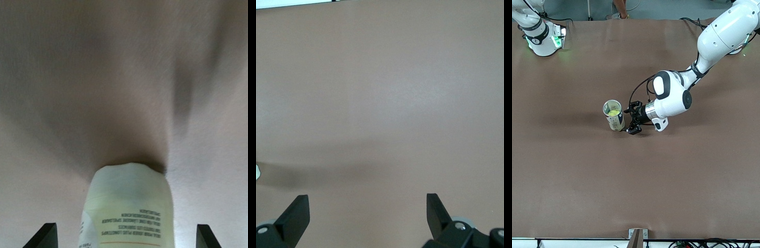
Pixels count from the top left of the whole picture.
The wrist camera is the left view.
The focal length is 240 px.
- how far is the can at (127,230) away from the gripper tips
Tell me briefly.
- roughly 2.0 centimeters
